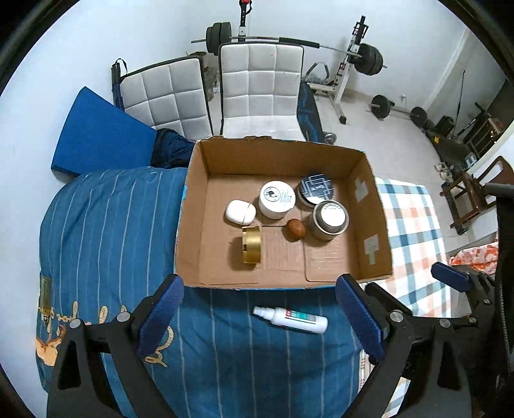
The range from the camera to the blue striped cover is 32.8 cm.
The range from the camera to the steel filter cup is 32.5 cm.
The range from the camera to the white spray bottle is 29.4 cm.
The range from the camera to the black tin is 37.7 cm.
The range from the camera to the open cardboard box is 35.9 cm.
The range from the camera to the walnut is 35.1 cm.
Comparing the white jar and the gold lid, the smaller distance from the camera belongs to the gold lid.
